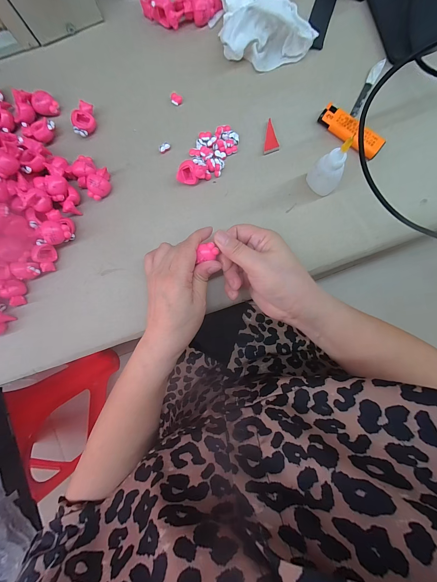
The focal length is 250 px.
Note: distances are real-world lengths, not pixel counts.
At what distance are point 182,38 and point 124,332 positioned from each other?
0.37 m

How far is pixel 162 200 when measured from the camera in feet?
0.98

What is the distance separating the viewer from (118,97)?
31.1cm

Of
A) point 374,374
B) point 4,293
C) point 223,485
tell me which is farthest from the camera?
point 4,293

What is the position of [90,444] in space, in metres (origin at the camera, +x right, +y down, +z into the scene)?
(-0.135, 0.162, 0.261)

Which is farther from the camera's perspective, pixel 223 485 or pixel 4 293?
pixel 4 293

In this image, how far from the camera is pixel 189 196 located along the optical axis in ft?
0.99

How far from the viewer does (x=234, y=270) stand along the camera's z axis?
10.03 inches

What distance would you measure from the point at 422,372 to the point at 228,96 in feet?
1.23

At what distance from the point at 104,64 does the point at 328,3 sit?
291mm

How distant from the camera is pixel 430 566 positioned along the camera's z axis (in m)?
0.12

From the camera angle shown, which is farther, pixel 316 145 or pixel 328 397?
pixel 316 145

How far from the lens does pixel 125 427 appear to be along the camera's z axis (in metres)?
0.25

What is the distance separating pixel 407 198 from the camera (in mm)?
294

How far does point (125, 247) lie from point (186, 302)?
0.397 feet

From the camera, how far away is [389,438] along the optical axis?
0.563 ft

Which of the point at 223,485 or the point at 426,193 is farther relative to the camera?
the point at 426,193

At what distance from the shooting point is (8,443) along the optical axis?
53.5 centimetres

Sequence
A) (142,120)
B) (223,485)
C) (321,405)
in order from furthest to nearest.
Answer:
(142,120) → (321,405) → (223,485)

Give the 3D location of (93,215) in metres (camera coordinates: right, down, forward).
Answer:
(-0.154, -0.094, 0.305)

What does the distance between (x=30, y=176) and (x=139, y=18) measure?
0.796ft

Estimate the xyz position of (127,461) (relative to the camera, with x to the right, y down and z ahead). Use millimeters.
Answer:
(-93, 175, 254)

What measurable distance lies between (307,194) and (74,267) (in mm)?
297
